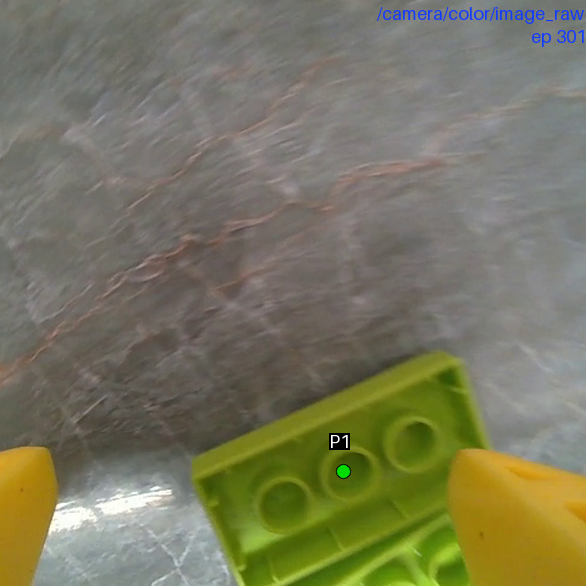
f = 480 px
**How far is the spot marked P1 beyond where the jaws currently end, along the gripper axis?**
11 millimetres

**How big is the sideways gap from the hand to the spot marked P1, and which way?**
21 millimetres right

